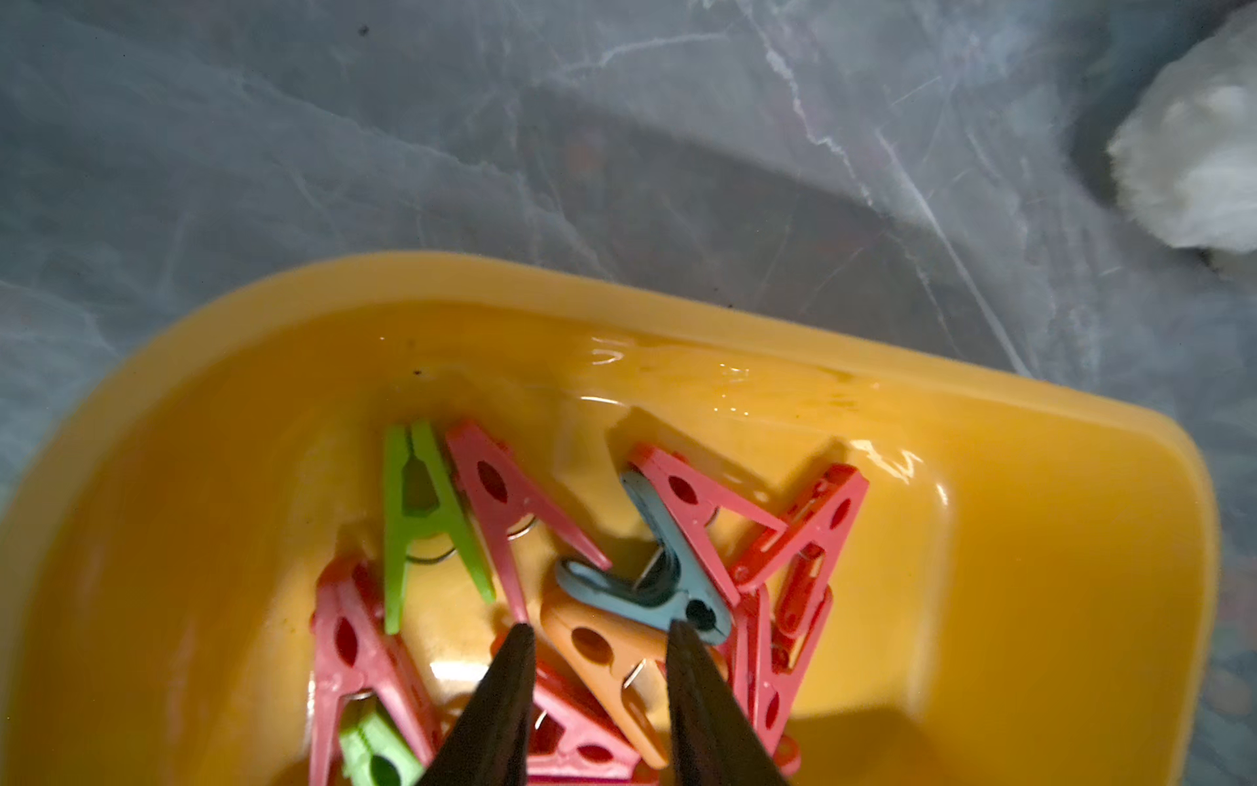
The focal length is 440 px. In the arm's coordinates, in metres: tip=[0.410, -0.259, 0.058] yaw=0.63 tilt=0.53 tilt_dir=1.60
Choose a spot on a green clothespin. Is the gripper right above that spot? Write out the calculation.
Green clothespin: at (421, 498)
Spot straight below the gripper: (578, 587)
Offset right in the picture: about -0.040 m
Offset up in the picture: about 0.025 m
Picture right, in the arm's axes = (cos(yaw), sin(yaw)) = (cos(0.63), sin(0.63)) = (0.808, 0.589)
Picture up, in the arm's axes = (-sin(yaw), cos(yaw)) = (-0.589, 0.808)
Move = offset right * picture right + offset up * picture up = -0.040 * (0.808, 0.589) + 0.025 * (-0.589, 0.808) = (-0.047, -0.003) m
New position = tip + move = (0.410, -0.259) + (-0.047, -0.003) = (0.363, -0.262) m
Distance to move = sqrt((-0.047)^2 + (-0.003)^2) = 0.047 m
Lined up (within 0.02 m)? 0.047 >= 0.02, so no
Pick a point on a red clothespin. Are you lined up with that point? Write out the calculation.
Red clothespin: at (364, 661)
Spot straight below the gripper: (578, 587)
Offset right in the picture: about -0.053 m
Offset up in the picture: about -0.010 m
Picture right, in the arm's axes = (cos(yaw), sin(yaw)) = (cos(0.63), sin(0.63)) = (0.808, 0.589)
Picture up, in the arm's axes = (-sin(yaw), cos(yaw)) = (-0.589, 0.808)
Move = offset right * picture right + offset up * picture up = -0.053 * (0.808, 0.589) + (-0.010) * (-0.589, 0.808) = (-0.037, -0.039) m
New position = tip + move = (0.410, -0.259) + (-0.037, -0.039) = (0.373, -0.298) m
Distance to move = sqrt((-0.037)^2 + (-0.039)^2) = 0.054 m
Lined up (within 0.02 m)? 0.054 >= 0.02, so no
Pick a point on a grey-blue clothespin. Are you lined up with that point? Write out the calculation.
Grey-blue clothespin: at (674, 591)
Spot straight below the gripper: (578, 587)
Offset right in the picture: about 0.027 m
Offset up in the picture: about -0.002 m
Picture right, in the arm's axes = (cos(yaw), sin(yaw)) = (cos(0.63), sin(0.63)) = (0.808, 0.589)
Picture up, in the arm's axes = (-sin(yaw), cos(yaw)) = (-0.589, 0.808)
Move = offset right * picture right + offset up * picture up = 0.027 * (0.808, 0.589) + (-0.002) * (-0.589, 0.808) = (0.023, 0.014) m
New position = tip + move = (0.410, -0.259) + (0.023, 0.014) = (0.433, -0.245) m
Distance to move = sqrt(0.023^2 + 0.014^2) = 0.027 m
Lined up (within 0.02 m)? 0.027 >= 0.02, so no
